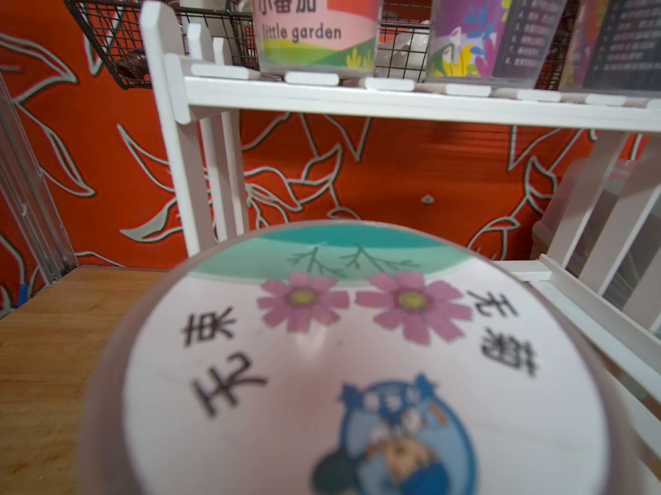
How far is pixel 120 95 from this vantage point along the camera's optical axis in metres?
0.403

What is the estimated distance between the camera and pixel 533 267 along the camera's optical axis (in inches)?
10.28

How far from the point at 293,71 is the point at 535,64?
11.4 cm

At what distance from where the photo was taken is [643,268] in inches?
8.00

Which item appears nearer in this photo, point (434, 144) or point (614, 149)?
point (614, 149)

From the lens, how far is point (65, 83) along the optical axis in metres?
0.399

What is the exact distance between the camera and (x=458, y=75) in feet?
0.421

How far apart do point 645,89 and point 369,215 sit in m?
0.347

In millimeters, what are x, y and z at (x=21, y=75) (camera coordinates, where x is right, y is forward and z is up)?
(-423, 397, 221)

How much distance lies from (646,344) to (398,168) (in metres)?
0.322

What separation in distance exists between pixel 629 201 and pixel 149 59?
301mm

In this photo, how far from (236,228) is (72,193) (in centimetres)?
44.5

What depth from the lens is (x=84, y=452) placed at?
49 millimetres

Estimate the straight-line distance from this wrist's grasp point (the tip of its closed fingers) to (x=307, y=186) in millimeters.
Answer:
376

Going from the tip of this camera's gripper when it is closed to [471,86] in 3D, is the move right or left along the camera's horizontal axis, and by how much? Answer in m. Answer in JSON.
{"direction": "right", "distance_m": 0.057}

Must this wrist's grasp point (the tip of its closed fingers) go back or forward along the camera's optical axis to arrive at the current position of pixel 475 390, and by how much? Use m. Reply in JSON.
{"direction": "back", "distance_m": 0.041}

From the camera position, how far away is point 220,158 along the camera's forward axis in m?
0.181

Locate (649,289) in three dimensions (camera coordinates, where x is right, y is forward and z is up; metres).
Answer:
(0.225, 0.185, -0.028)

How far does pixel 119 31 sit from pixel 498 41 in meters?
0.294

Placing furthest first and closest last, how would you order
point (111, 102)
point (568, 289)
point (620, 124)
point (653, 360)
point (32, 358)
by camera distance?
point (111, 102)
point (32, 358)
point (568, 289)
point (653, 360)
point (620, 124)

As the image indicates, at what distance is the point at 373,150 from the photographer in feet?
1.361

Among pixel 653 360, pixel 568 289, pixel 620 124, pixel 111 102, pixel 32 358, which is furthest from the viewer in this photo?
pixel 111 102

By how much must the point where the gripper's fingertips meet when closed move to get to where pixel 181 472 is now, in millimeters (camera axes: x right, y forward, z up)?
(-27, -54, 17)

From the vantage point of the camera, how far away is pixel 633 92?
0.412ft

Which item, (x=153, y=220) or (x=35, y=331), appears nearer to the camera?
(x=35, y=331)

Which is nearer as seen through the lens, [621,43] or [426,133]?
[621,43]

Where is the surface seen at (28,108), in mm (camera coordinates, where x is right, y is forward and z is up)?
(-434, 417, 188)
